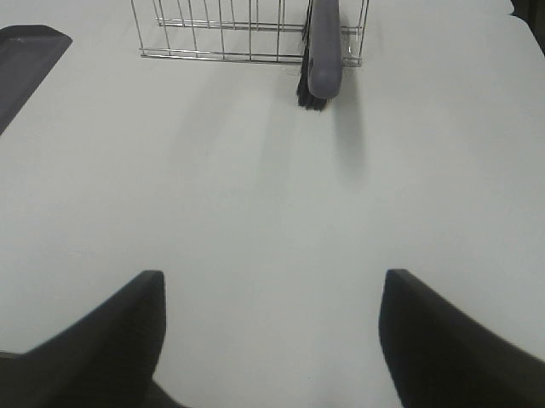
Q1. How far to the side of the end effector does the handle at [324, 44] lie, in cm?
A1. 5 centimeters right

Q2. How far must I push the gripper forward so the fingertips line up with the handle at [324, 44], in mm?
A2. 277 millimeters

